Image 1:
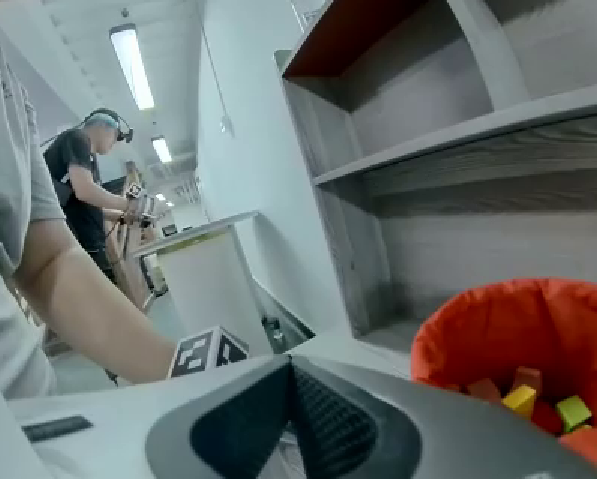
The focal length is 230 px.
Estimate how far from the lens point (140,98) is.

1.764 m

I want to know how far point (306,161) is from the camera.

0.393 m

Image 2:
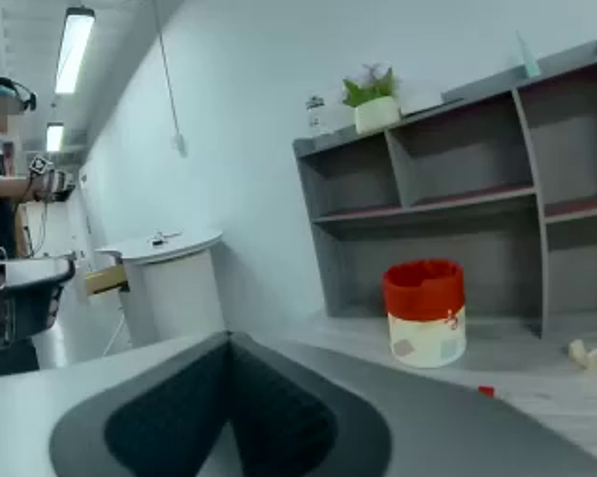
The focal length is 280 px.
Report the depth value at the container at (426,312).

0.607 m

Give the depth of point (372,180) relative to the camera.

0.895 m

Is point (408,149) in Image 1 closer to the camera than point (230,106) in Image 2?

yep

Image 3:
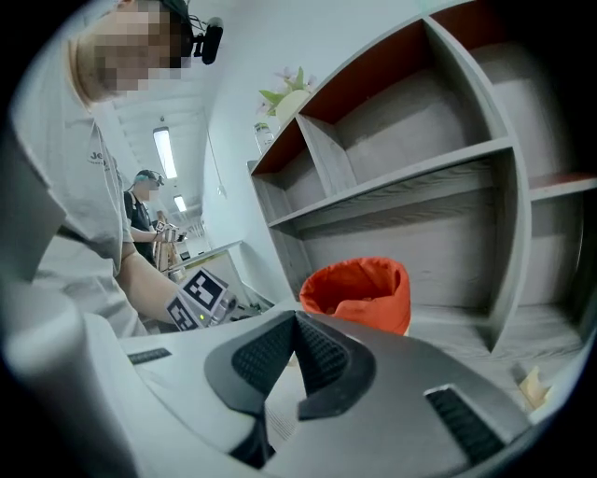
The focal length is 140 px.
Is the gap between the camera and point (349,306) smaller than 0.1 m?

nope

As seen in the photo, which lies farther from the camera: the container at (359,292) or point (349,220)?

point (349,220)

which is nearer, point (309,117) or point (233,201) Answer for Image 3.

point (309,117)

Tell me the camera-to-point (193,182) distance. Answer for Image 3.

2.784 m

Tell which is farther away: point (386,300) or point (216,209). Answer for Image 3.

point (216,209)

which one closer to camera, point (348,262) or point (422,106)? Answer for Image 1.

point (422,106)

